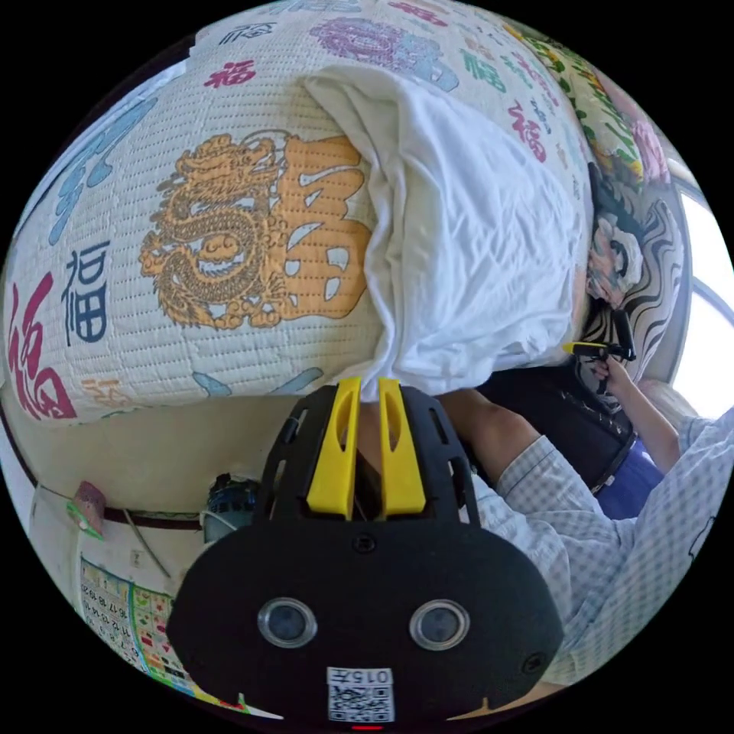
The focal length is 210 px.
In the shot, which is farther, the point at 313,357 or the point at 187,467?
the point at 187,467

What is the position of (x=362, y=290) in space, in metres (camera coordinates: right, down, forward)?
(-0.007, -0.065, 0.158)

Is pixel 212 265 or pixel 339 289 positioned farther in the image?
pixel 339 289

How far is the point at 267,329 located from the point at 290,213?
83 millimetres

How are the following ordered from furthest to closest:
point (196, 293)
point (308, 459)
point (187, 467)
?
point (187, 467), point (196, 293), point (308, 459)

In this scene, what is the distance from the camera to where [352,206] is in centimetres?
12.9

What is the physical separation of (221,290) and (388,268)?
0.124 metres

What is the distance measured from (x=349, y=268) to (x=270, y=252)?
5.8 cm

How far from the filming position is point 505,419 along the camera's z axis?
386 millimetres

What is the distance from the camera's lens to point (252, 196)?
9.9cm

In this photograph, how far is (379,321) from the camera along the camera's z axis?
0.574 feet

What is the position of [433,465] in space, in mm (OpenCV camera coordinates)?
(22, 33, 72)

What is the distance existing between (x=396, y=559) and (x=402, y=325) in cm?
15.4

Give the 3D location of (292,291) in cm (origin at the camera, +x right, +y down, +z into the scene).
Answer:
(-5.5, -5.7, 13.7)

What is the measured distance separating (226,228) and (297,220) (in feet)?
0.160

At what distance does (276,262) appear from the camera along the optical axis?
125 mm

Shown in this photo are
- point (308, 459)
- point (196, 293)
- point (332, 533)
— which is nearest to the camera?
point (332, 533)

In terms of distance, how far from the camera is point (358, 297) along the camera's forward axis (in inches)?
6.25

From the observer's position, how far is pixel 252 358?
142mm

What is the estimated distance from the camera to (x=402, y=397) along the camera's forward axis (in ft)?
0.342

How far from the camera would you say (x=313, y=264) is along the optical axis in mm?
137

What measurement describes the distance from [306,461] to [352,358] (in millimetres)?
119

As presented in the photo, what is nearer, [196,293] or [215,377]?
[196,293]
